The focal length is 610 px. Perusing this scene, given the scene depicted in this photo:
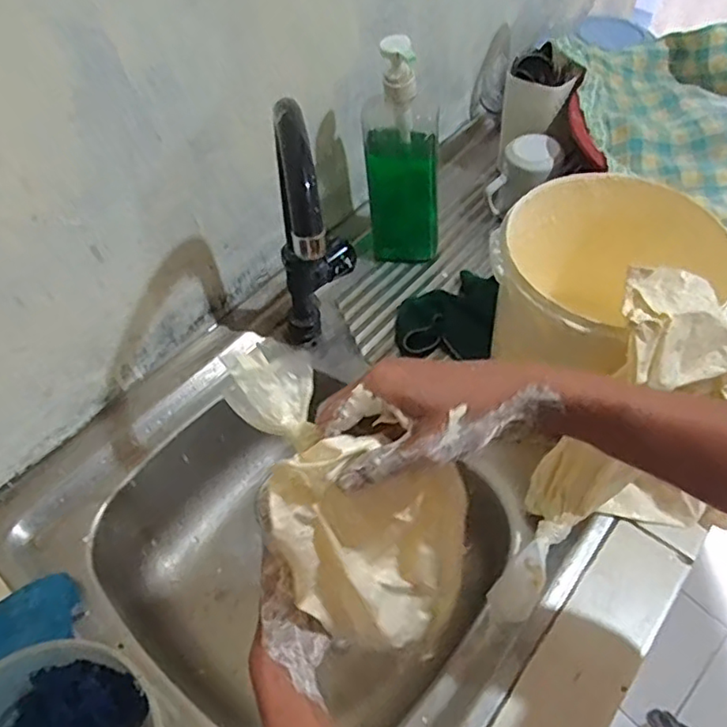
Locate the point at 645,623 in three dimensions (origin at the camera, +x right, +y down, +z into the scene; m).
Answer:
(0.250, 0.231, 0.546)

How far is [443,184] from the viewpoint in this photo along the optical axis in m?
0.973

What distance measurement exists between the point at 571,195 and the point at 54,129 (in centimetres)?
48.2

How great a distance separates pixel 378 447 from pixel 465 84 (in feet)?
2.631

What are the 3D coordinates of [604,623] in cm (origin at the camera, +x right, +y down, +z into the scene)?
(21.4, 23.0, 54.4)

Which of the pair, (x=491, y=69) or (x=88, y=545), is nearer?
(x=88, y=545)

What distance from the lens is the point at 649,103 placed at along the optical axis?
0.854 metres

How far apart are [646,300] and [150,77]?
45.2 cm

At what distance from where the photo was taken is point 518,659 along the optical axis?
1.726 feet

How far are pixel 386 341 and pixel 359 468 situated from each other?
15.95 inches

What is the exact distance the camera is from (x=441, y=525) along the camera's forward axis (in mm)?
451

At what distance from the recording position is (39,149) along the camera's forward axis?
18.94 inches

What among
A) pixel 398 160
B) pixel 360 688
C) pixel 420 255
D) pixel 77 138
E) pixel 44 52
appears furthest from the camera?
pixel 420 255

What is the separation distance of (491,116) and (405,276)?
38.3 cm

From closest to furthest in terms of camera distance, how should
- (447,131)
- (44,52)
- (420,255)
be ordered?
(44,52)
(420,255)
(447,131)

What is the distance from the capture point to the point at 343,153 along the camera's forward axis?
812 mm

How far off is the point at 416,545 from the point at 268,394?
0.158 m

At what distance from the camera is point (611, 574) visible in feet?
1.845

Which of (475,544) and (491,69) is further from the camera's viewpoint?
(491,69)

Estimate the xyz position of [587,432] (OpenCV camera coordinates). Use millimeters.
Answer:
(133, 41, 365)

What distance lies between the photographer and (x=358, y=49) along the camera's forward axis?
2.366ft

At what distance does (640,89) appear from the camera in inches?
33.94
